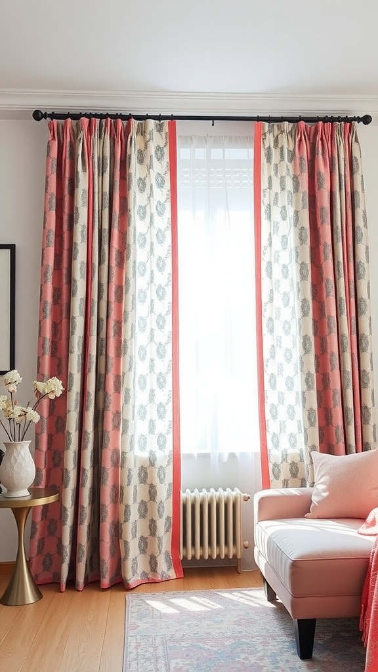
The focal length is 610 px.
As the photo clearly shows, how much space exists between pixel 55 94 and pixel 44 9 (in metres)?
0.86

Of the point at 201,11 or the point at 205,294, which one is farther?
the point at 205,294

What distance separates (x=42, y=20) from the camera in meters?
2.98

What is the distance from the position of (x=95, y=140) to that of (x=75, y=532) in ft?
7.70

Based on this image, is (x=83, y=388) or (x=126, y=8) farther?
(x=83, y=388)

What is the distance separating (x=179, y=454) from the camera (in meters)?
3.67

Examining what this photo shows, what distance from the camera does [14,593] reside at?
10.6ft

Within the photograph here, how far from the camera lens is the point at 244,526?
3.81 metres

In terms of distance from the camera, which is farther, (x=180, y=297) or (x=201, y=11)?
(x=180, y=297)

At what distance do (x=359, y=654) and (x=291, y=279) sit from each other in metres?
2.12

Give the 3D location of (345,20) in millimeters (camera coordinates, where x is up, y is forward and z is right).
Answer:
(1556, 3029, 772)

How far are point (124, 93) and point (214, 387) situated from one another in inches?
74.3

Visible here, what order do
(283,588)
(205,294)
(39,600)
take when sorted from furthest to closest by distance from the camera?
(205,294) → (39,600) → (283,588)

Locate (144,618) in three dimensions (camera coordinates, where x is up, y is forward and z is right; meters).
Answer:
(-1.38, 2.99, -0.22)

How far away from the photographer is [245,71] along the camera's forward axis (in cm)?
353

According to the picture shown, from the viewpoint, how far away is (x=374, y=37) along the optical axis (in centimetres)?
319

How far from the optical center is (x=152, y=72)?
352cm

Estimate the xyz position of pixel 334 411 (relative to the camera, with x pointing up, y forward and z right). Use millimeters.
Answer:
(-454, 3674, 870)

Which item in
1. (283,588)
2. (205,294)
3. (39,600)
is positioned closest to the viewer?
(283,588)

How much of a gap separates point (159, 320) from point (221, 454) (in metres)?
0.92

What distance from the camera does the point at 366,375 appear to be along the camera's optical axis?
147 inches

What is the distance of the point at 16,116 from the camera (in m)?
3.85

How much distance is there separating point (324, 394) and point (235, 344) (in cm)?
63
